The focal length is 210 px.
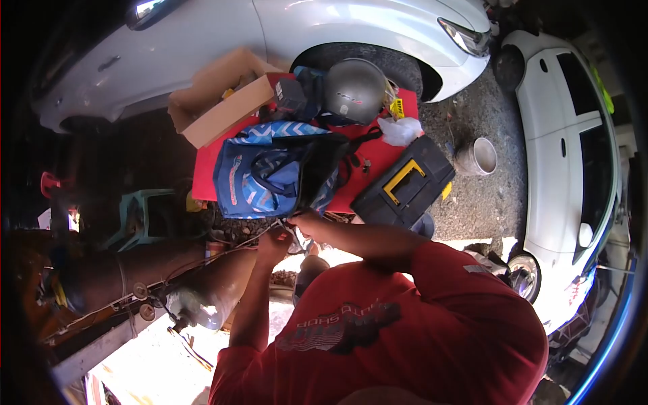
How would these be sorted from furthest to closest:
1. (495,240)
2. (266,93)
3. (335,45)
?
1. (495,240)
2. (335,45)
3. (266,93)

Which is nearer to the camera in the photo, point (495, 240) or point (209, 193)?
point (209, 193)

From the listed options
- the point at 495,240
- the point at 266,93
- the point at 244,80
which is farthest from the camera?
the point at 495,240

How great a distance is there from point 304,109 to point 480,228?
189.7cm

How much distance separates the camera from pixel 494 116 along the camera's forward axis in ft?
5.32

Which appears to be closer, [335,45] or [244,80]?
[244,80]

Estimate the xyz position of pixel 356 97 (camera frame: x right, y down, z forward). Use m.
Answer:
(0.100, -0.350, 0.604)

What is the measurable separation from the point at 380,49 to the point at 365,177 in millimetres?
657

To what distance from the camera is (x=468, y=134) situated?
1.61 m

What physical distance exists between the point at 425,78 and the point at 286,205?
3.638ft

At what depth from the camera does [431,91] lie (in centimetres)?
100.9

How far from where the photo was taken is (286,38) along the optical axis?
65.7 centimetres

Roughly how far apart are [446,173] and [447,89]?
649 mm

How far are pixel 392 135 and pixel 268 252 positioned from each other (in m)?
0.59

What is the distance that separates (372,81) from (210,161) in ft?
2.29

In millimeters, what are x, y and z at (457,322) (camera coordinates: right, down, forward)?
(143, 127, 165)

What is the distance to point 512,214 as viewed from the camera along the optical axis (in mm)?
1589

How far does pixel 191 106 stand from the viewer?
2.225ft

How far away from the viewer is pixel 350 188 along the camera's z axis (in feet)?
2.59

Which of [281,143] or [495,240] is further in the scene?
[495,240]

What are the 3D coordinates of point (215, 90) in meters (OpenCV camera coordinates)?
(-0.481, -0.496, 0.705)

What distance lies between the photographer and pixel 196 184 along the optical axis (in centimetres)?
77.5

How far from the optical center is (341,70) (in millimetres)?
589
